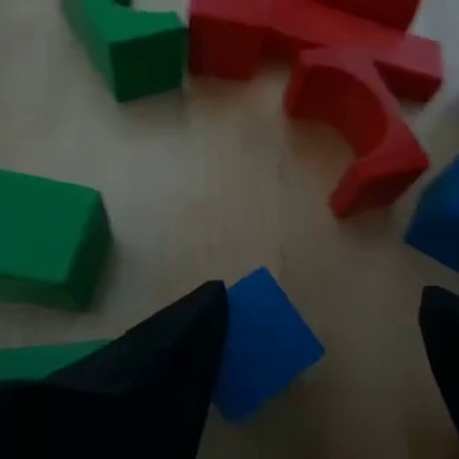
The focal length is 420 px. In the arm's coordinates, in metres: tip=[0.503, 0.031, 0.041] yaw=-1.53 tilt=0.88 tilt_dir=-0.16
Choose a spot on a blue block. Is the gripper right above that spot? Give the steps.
Blue block: at (267, 343)
Going straight down, the gripper lands at: (284, 337)
Gap right in the image ≈ -0.012 m
Gap up in the image ≈ -0.011 m
Image right, in the arm's axes = (cos(yaw), sin(yaw)) = (cos(-1.53), sin(-1.53)) = (0.041, -0.999)
Image up, in the arm's axes = (-sin(yaw), cos(yaw)) = (0.999, 0.041)
Move = gap right * image right + gap up * image up = -0.012 * (0.041, -0.999) + (-0.011) * (0.999, 0.041) = (-0.011, 0.012) m
Target = tip + move = (0.503, 0.031) + (-0.011, 0.012) = (0.492, 0.043) m
Distance to move = sqrt((-0.011)^2 + 0.012^2) = 0.016 m
Lined up (within 0.02 m)? 0.016 < 0.02, so yes
